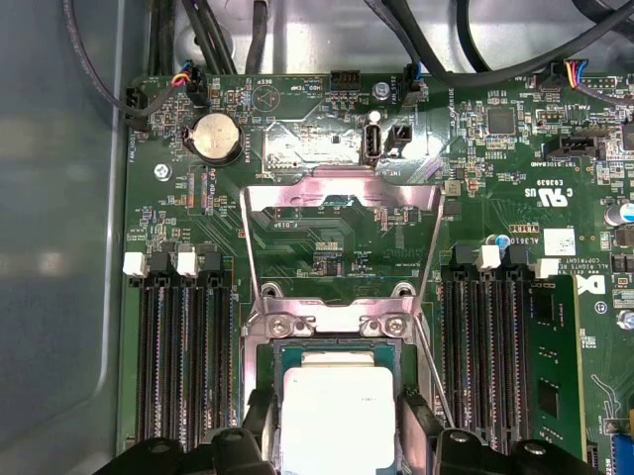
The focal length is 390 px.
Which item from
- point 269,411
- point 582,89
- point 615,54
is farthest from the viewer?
point 615,54

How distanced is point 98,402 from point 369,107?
16.3cm

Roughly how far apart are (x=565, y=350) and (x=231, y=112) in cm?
15.9

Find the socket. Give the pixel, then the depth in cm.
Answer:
[332, 322], 15.7 cm

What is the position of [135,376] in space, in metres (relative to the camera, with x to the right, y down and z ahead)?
(-0.074, 0.056, 0.161)

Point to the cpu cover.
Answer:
(342, 189)

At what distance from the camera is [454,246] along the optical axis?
5.85 inches

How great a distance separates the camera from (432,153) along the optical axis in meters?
0.169

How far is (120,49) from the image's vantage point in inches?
6.60

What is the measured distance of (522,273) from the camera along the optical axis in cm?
15.4

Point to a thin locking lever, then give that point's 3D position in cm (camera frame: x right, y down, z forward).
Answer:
[434, 366], at (4.8, 5.1, 15.9)

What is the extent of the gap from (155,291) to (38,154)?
6.5 cm

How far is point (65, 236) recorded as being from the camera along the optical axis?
133 millimetres

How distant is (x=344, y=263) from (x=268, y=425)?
0.069m

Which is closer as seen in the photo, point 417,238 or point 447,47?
point 417,238

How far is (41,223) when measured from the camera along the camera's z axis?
0.397ft

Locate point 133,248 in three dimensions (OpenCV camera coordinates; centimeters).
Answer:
(-7.7, 0.3, 16.7)

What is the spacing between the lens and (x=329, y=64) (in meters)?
0.188

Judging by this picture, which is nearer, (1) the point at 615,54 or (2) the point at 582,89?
(2) the point at 582,89

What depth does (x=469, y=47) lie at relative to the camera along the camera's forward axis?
6.99 inches
